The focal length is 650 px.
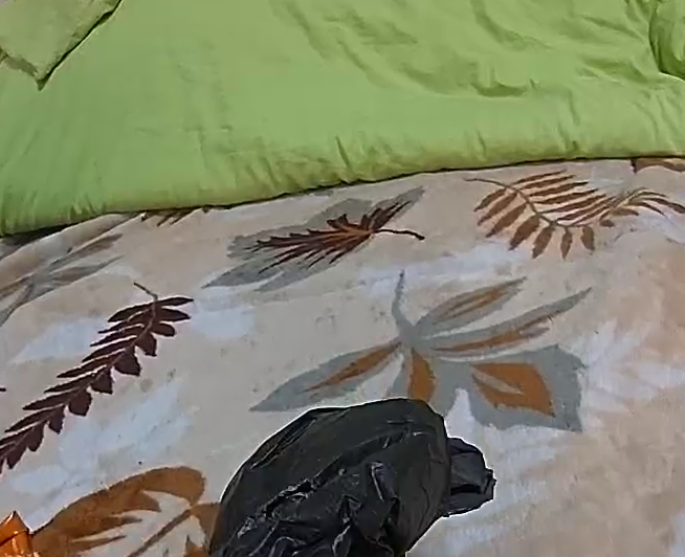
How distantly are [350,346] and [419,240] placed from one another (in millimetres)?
121

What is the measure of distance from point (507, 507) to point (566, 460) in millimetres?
33

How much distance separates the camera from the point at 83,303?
42.8 cm

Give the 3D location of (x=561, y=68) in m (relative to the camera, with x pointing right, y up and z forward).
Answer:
(0.209, 0.209, 0.572)

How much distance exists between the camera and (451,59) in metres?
0.59

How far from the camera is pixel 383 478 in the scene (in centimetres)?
11.4

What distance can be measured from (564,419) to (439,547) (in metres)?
0.08

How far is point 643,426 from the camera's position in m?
0.23

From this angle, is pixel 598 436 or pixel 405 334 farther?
pixel 405 334

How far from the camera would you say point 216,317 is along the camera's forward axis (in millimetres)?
401

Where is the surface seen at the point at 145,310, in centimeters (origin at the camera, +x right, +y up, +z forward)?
(-13.4, -1.9, 42.4)

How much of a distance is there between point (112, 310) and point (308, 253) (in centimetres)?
14.4

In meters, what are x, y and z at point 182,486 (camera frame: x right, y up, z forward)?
(-0.070, -0.090, 0.266)

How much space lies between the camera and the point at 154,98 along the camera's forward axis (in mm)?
609

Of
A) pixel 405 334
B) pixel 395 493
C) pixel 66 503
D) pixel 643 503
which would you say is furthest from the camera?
pixel 405 334

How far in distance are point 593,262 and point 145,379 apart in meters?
0.27

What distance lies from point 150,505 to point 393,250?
0.24 meters

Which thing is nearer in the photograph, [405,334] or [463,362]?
[463,362]

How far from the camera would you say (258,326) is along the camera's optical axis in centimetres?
38.0

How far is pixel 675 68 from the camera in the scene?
0.57m

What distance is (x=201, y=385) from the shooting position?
1.111ft

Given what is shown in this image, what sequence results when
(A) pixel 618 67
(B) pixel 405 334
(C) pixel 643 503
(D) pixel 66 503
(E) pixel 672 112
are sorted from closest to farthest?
(C) pixel 643 503 → (D) pixel 66 503 → (B) pixel 405 334 → (E) pixel 672 112 → (A) pixel 618 67

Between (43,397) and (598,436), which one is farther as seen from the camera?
(43,397)
